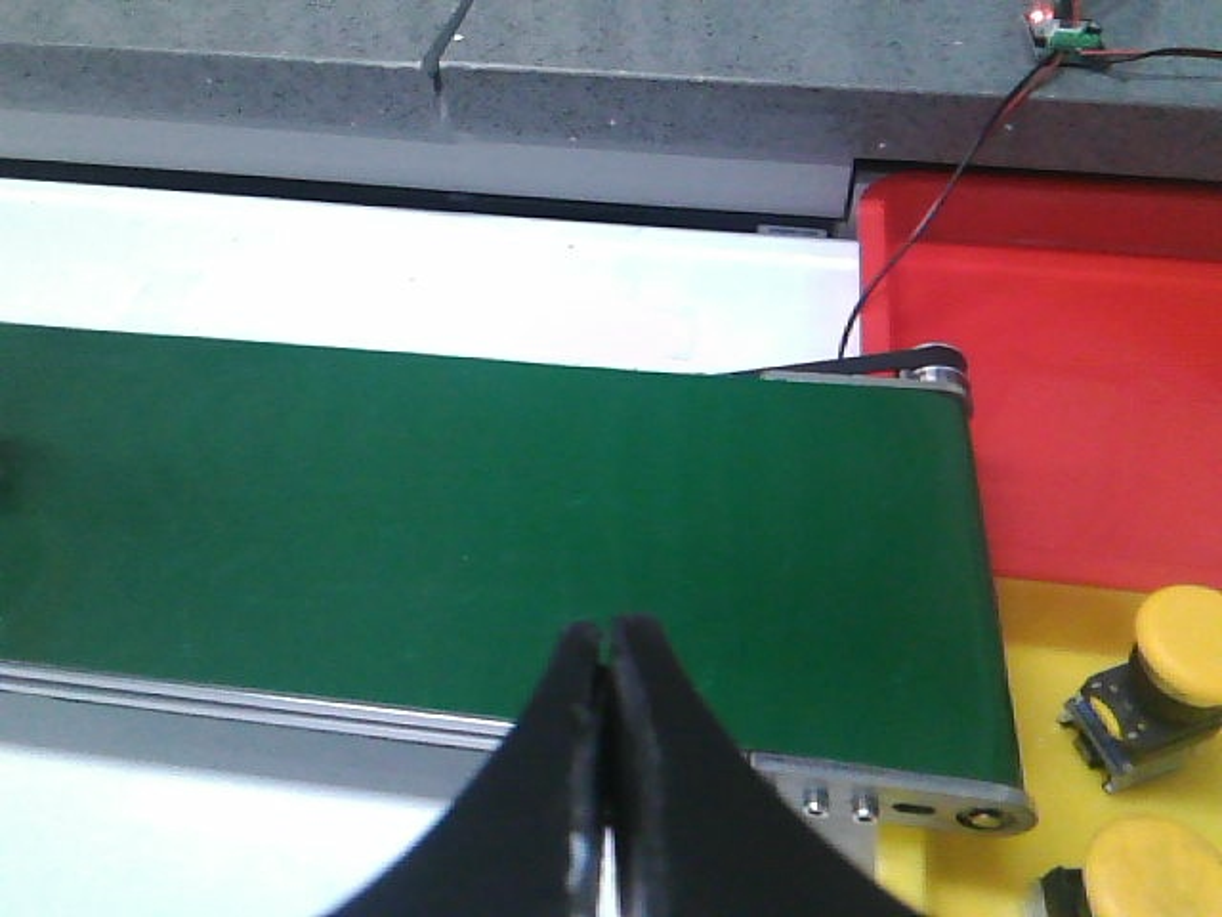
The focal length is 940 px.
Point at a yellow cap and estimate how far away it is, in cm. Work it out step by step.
Location: (1180, 616)
Opposite edges: (1179, 585), (1179, 700)
Size in the image = 700 - 585 = 115 px
True size ≈ 3.5 cm
Depth = focal length × true size / size in the image = 940 × 3.5 / 115 = 28.6 cm
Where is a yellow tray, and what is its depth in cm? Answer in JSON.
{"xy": [1066, 631], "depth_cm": 35.7}
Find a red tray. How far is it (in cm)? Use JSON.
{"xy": [1075, 291], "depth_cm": 49.1}
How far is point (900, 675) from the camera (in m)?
0.284
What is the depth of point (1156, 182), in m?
0.479
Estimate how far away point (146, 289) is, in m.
0.525
